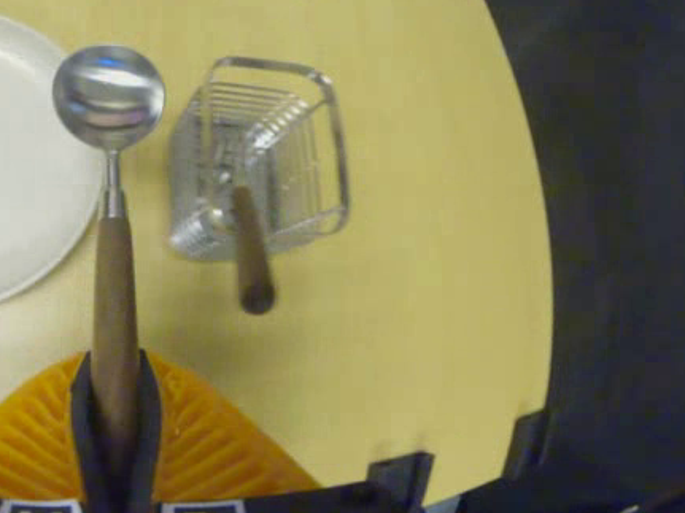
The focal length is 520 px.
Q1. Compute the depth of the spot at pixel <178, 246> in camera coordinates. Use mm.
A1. About 299 mm.

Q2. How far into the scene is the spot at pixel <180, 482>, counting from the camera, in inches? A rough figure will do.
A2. About 3 in.

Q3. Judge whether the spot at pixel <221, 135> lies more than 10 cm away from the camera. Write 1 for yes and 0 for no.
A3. 1

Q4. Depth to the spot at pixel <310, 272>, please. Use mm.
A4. About 373 mm from the camera.

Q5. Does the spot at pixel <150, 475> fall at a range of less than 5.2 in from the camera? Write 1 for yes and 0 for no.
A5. 1

